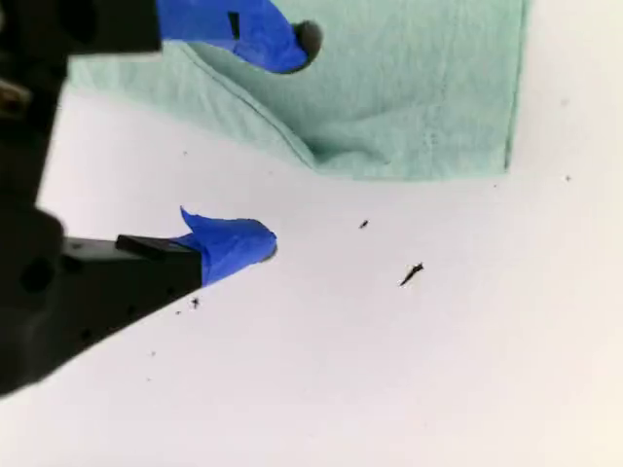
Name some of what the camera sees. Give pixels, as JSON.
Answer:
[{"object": "green fabric", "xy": [408, 89]}]

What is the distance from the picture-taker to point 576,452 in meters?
0.25
